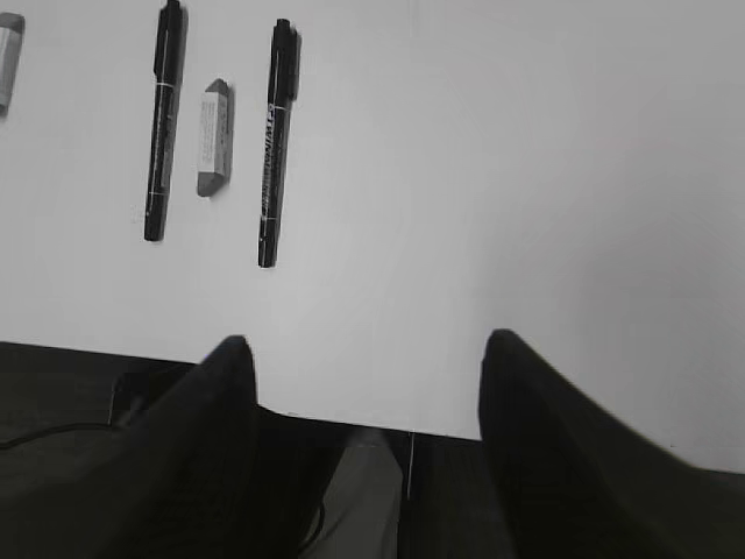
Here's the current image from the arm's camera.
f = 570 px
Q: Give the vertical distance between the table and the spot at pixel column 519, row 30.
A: About 0.0cm
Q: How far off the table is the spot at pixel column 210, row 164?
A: About 1.6cm
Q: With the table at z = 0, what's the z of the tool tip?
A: About 19.7cm
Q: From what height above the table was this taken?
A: About 31.6cm
